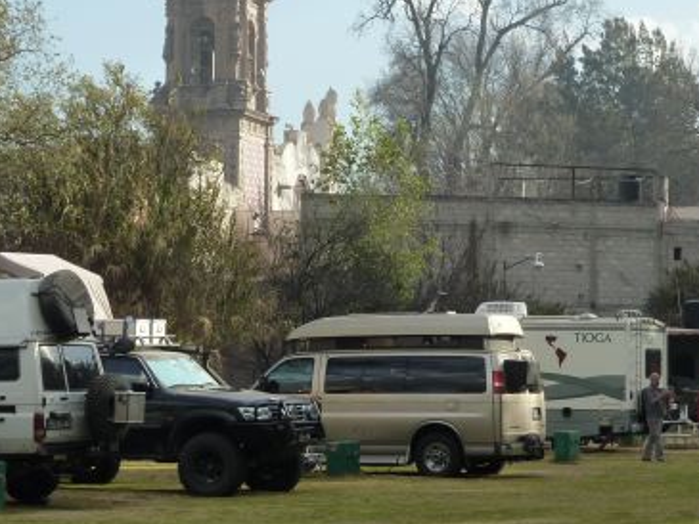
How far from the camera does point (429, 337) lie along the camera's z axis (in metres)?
29.7

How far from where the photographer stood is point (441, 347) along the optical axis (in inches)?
1166

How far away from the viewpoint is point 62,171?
39.3 meters

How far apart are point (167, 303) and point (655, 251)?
28309mm

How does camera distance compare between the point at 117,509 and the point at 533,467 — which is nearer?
the point at 117,509

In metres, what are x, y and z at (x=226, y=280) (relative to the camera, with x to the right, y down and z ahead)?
(-2.67, 0.40, 44.17)

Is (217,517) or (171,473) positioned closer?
(217,517)

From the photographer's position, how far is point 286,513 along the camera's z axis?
2180 cm

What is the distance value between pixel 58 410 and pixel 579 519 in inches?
239

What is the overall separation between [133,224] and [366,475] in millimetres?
13895

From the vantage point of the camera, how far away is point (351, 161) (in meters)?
61.7

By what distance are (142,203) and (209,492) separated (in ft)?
61.3

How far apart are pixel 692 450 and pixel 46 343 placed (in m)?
19.2

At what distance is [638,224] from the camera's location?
220ft

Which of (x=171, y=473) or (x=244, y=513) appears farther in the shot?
(x=171, y=473)

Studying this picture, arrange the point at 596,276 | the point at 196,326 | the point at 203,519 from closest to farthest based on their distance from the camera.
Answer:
1. the point at 203,519
2. the point at 196,326
3. the point at 596,276

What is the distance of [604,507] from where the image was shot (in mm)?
22821

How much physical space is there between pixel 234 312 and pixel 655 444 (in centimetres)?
1287

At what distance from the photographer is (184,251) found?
42.8 m

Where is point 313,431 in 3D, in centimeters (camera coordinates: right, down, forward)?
(-46, 212, 2541)

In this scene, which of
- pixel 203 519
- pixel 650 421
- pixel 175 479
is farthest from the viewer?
pixel 650 421

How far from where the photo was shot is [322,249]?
179 ft

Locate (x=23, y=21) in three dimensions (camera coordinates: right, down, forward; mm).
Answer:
(-6296, -4649, 38902)
